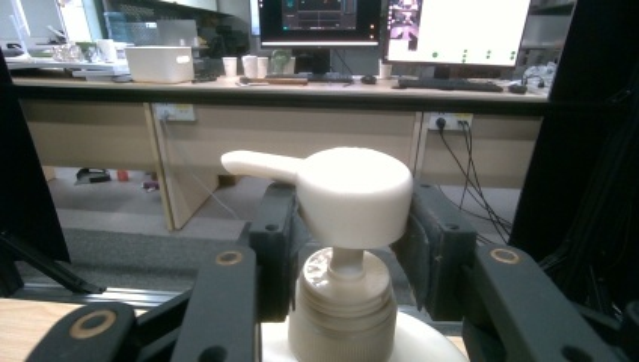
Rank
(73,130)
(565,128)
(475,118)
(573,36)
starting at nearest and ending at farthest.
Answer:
(573,36)
(565,128)
(475,118)
(73,130)

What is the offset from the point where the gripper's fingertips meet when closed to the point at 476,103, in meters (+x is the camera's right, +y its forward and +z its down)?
(0.419, 0.773, -0.218)

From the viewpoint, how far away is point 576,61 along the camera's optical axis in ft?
2.807

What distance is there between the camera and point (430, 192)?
0.299ft

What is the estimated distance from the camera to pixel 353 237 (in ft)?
0.251

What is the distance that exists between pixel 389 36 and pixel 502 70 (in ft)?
1.751

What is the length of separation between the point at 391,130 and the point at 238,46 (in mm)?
3686

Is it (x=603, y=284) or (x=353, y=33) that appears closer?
(x=603, y=284)

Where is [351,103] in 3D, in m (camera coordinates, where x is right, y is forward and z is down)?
(0.091, 0.916, -0.218)

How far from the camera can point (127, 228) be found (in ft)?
5.707

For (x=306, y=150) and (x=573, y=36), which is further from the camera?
(x=306, y=150)

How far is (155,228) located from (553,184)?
1784 mm

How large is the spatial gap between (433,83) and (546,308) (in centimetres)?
153.2

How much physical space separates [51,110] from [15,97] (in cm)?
63.5

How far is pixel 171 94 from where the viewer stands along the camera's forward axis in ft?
3.077

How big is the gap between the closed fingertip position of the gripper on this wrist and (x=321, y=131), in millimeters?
1378

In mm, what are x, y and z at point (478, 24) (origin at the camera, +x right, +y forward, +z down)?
(690, 1411, -678)

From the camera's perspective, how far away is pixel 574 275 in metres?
1.026

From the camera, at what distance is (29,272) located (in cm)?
137.1

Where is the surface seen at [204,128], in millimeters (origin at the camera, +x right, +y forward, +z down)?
(-530, 1506, -241)

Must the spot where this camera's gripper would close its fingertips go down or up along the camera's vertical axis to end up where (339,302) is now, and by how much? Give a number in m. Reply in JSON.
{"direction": "down", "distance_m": 0.022}

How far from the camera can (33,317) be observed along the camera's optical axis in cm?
39.2

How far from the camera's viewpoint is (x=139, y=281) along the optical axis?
140.2 cm

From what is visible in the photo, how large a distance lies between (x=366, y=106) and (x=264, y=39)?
988 mm

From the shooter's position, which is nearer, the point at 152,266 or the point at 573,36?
the point at 573,36

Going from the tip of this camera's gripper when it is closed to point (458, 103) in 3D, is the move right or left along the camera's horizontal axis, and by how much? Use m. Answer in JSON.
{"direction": "right", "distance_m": 0.373}

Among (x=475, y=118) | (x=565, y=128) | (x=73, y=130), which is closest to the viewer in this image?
(x=565, y=128)
